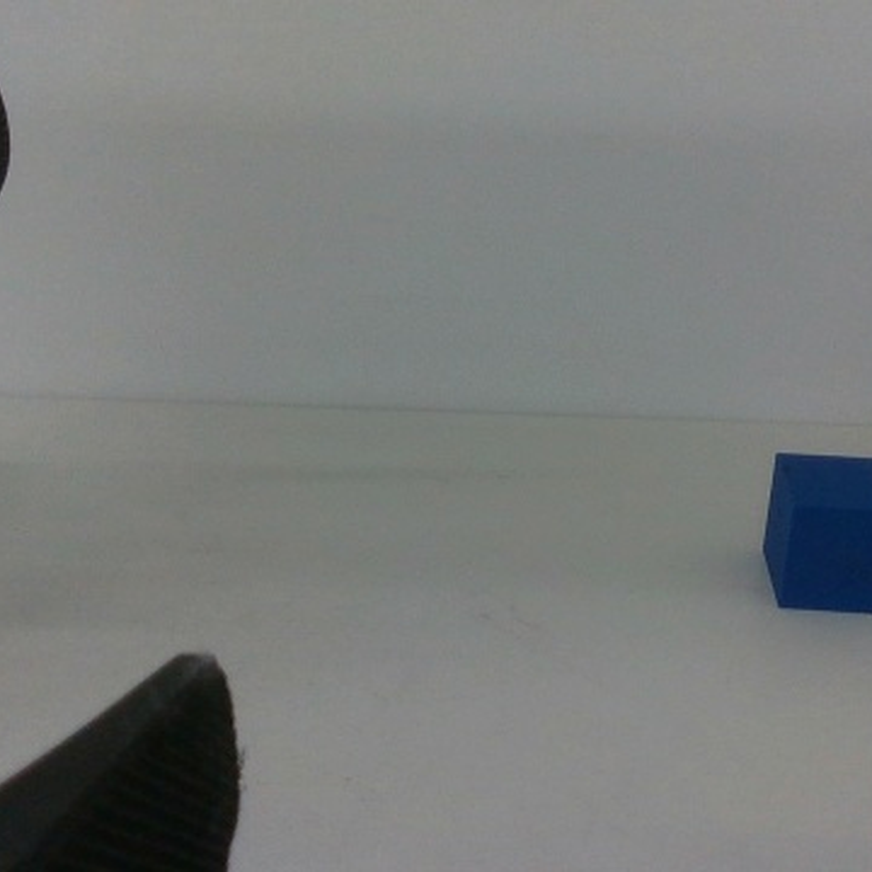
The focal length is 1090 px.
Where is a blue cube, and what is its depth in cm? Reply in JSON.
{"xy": [844, 509], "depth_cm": 46.2}
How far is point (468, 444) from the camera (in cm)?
63.2
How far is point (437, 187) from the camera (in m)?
0.637
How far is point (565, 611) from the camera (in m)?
0.475
